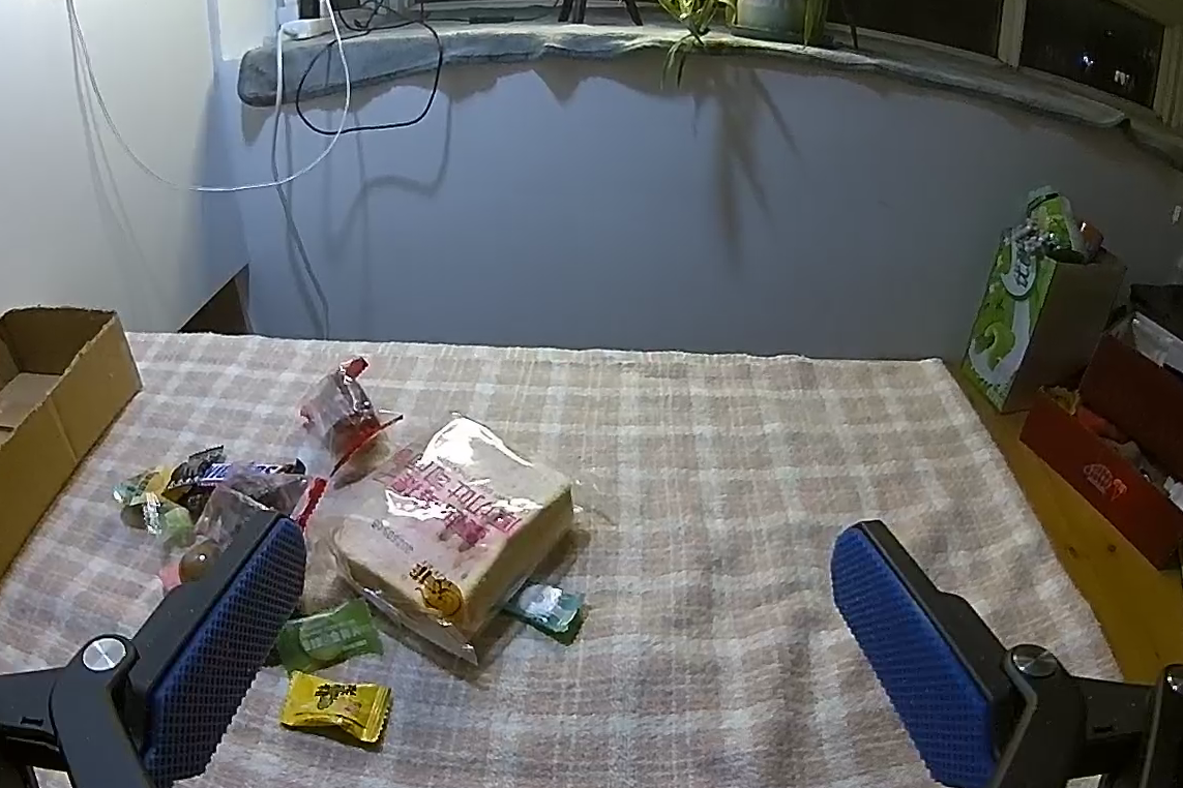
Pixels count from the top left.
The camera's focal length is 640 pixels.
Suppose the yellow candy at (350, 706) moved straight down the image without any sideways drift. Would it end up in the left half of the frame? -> Yes.
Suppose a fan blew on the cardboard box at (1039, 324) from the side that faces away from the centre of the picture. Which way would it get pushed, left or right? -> Left.
